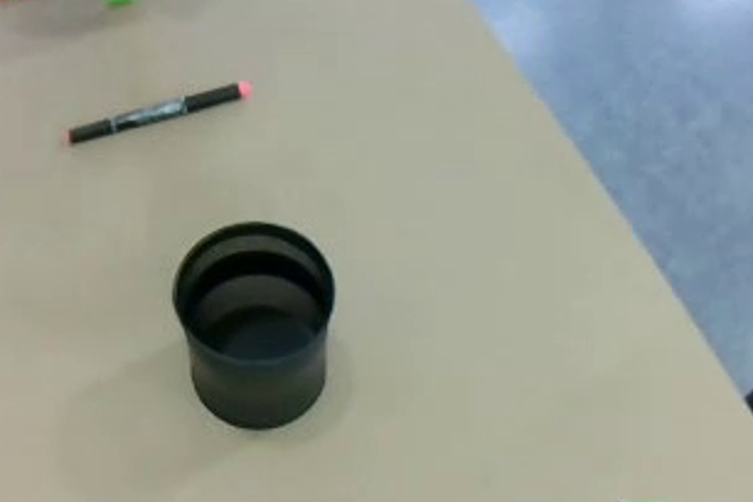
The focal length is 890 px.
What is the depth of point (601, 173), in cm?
183.1
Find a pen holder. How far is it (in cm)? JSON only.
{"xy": [254, 284], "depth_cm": 50.9}
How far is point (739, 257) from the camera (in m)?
1.757
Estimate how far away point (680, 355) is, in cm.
56.3
